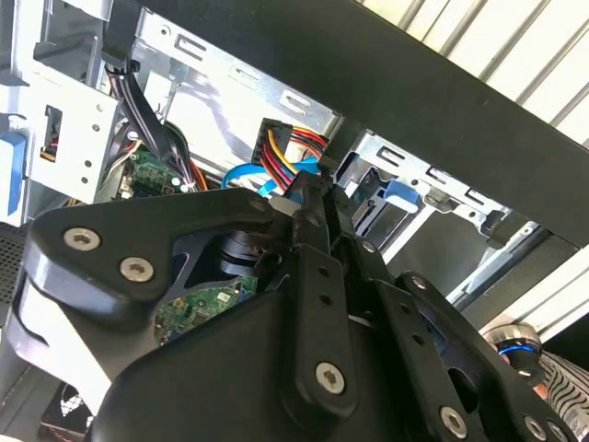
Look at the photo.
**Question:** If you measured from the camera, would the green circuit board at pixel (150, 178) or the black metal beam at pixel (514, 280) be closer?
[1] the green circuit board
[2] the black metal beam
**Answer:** [2]

